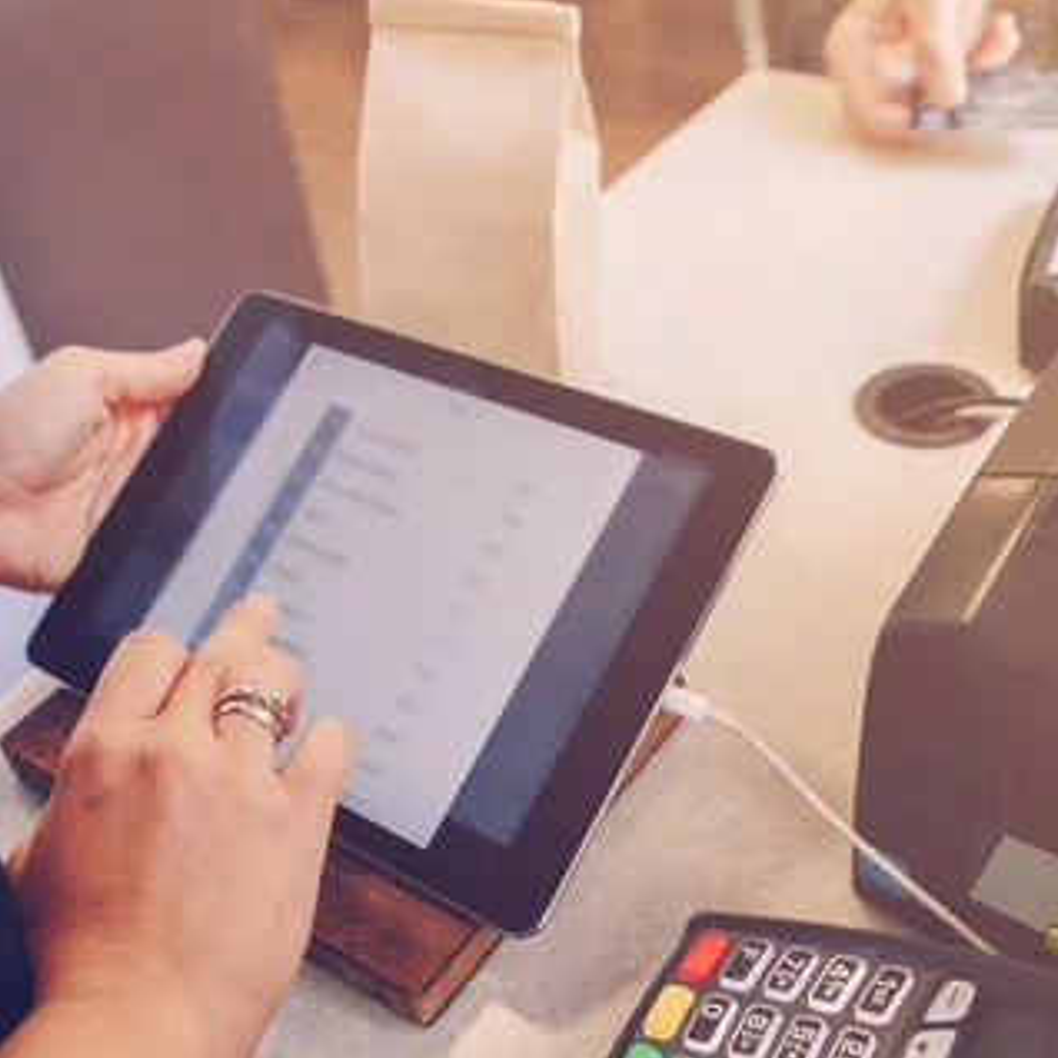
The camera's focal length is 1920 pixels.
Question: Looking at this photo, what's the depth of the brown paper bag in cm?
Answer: Around 89.2 centimeters

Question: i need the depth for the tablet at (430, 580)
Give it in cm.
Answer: Around 76.2 centimeters

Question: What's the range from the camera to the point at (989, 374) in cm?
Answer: Around 99.1 centimeters

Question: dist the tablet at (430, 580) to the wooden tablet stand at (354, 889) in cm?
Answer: Around 12.9 centimeters

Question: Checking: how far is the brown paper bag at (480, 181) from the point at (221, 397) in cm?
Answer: Around 16.2 centimeters

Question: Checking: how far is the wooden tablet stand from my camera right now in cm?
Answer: Around 77.2 centimeters

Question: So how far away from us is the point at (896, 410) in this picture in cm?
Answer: Around 98.6 centimeters

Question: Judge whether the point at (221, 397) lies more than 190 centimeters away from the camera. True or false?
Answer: False

